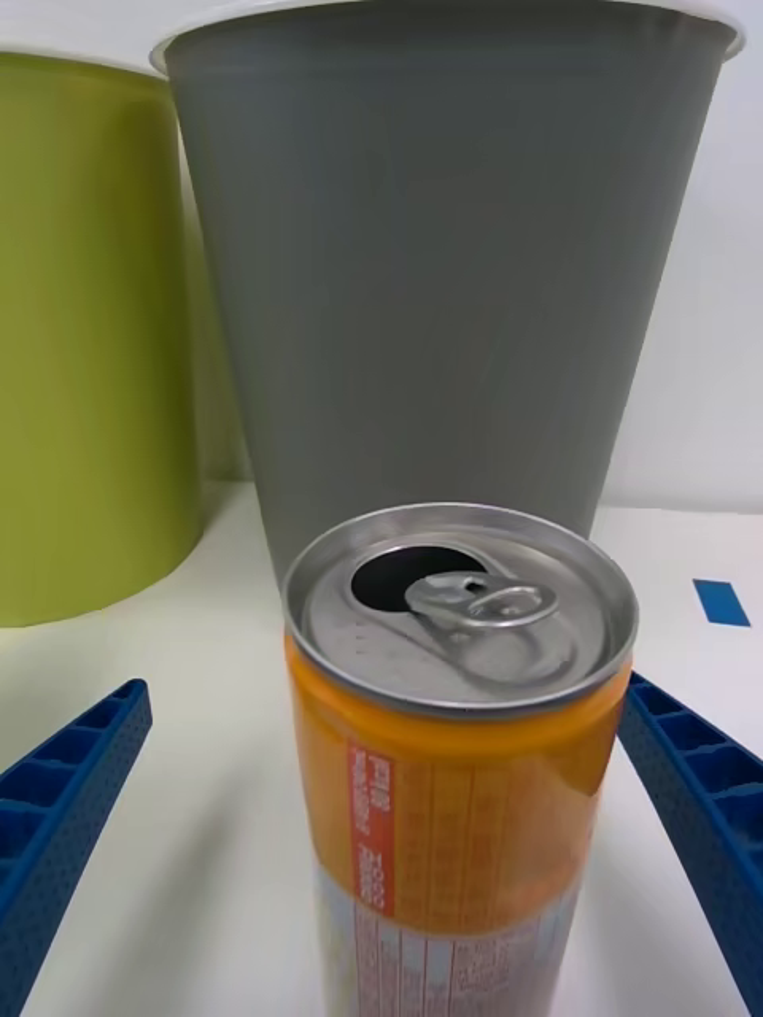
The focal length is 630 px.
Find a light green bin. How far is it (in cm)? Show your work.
Position in the image: (88, 318)
Opposite edges: (100, 65), (100, 606)
Apparent span = 606 - 65 = 541 px
Real span ≈ 22.9 cm
Depth = focal length × real span / apparent span = 630 × 22.9 / 541 = 26.7 cm
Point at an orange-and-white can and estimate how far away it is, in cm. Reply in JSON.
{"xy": [458, 761], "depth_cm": 7.4}
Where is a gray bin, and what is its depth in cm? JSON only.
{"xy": [444, 272], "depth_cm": 18.4}
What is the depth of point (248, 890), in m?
0.19
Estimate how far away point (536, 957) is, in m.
0.10
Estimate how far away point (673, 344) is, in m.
0.36
